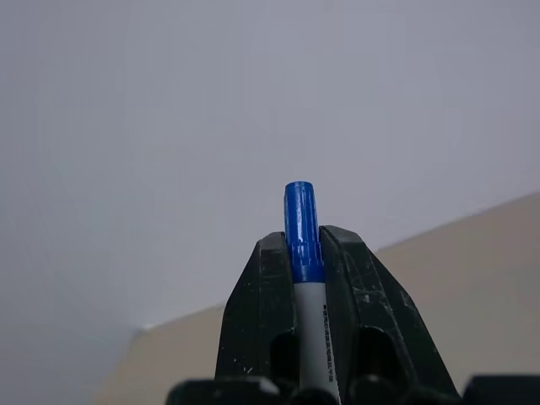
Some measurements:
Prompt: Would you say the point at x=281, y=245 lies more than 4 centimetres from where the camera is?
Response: Yes.

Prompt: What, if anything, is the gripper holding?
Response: a marker with a blue cap

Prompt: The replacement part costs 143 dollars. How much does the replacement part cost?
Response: 143 dollars

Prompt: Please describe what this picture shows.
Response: A dark robot gripper holds a white marker with a blue cap upright in front of a plain pale grey and beige background.

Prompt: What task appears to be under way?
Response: picking up or moving a marker

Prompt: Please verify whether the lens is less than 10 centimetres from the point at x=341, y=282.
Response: Yes.

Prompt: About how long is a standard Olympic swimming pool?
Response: 50 metres

